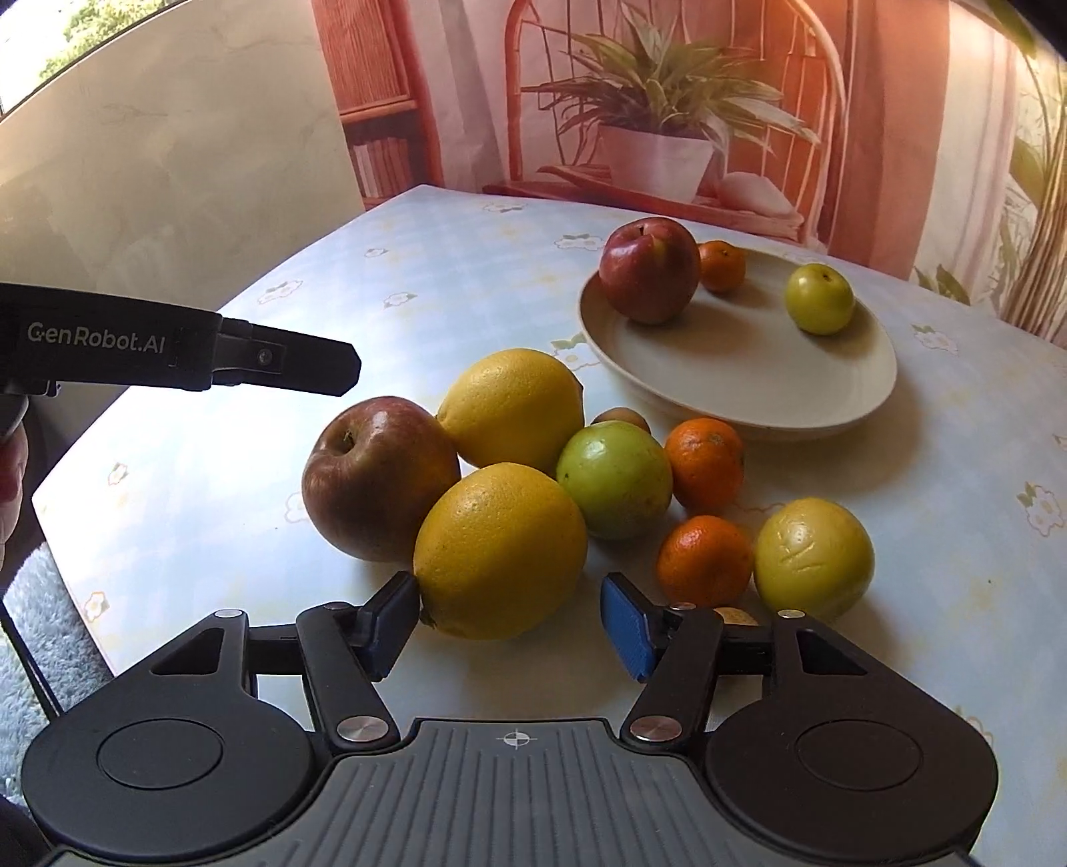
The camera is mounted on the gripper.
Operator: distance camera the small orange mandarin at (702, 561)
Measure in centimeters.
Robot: 16.0 cm.
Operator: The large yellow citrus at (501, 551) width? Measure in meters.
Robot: 0.050 m.
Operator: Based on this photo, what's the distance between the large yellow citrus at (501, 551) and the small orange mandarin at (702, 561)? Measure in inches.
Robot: 3.0 in.
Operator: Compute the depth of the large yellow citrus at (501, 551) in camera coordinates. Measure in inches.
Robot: 5.0 in.
